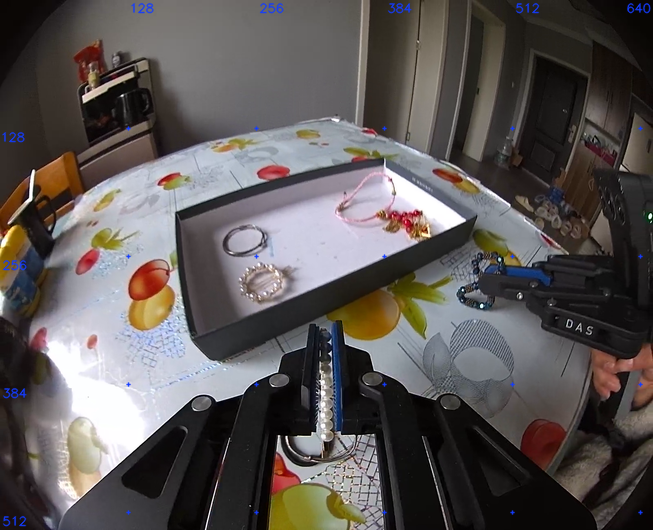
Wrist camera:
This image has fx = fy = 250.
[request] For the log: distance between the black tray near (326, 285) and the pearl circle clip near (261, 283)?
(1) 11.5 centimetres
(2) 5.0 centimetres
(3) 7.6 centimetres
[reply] (3)
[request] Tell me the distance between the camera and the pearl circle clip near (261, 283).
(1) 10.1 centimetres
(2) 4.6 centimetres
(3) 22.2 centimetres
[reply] (3)
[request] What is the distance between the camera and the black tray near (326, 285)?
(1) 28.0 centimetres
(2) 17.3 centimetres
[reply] (2)
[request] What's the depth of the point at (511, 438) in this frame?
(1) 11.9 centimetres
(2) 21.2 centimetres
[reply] (1)
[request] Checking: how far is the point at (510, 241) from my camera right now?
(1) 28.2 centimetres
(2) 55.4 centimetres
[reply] (1)
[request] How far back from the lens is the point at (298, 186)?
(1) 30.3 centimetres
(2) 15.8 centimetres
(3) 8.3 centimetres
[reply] (1)
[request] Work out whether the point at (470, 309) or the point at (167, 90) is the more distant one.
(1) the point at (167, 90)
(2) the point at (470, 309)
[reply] (1)
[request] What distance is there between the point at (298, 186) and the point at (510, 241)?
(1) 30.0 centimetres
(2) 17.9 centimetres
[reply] (1)
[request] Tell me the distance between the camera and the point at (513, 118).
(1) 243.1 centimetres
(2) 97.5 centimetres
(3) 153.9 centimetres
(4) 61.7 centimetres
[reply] (1)
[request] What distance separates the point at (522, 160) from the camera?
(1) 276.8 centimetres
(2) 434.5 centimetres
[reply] (1)
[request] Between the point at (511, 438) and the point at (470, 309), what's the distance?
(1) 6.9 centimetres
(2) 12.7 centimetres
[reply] (2)
